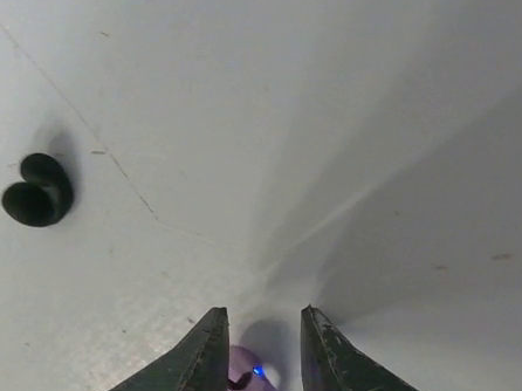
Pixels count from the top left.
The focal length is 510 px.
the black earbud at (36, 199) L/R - Left.
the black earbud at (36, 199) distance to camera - 17.7 cm.
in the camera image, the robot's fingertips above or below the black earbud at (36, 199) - Below.
